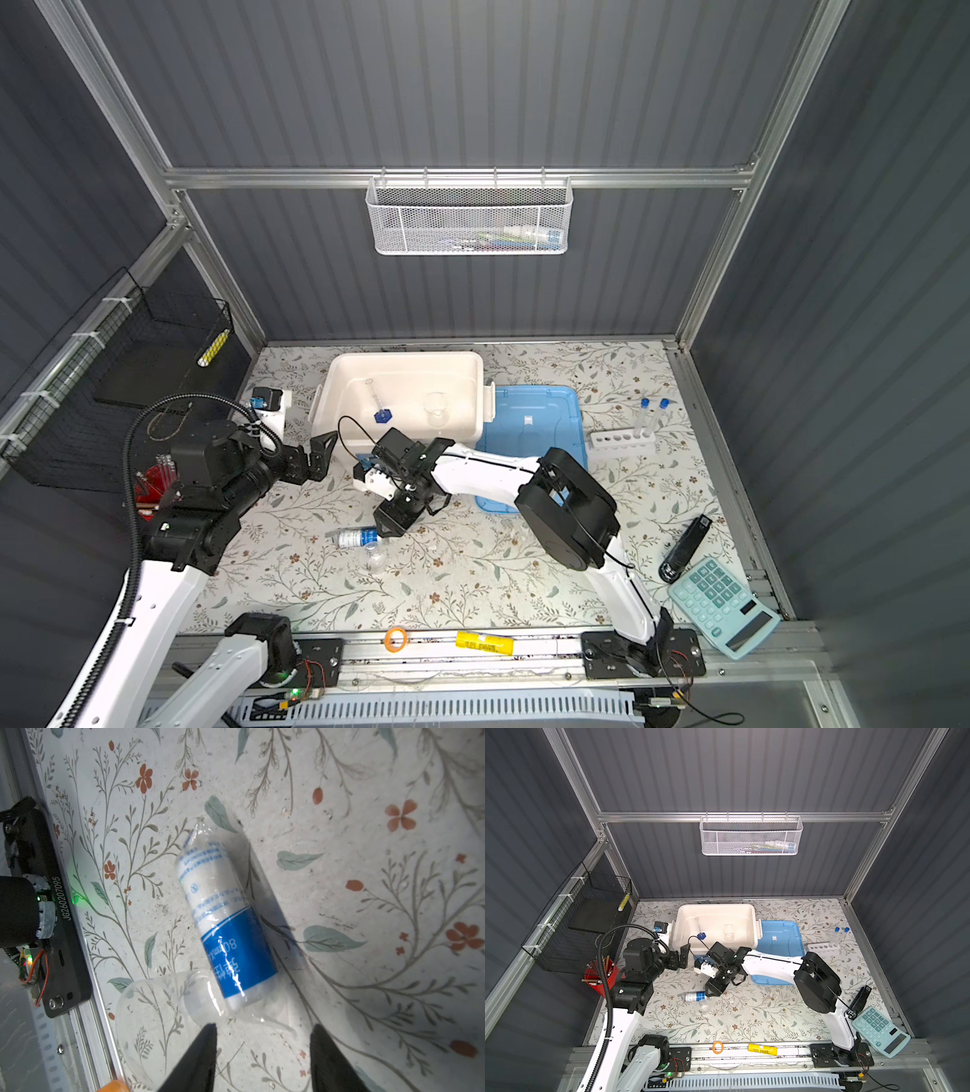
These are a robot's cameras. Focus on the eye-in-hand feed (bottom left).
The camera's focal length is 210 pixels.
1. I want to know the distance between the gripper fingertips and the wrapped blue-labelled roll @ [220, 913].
5.7 centimeters
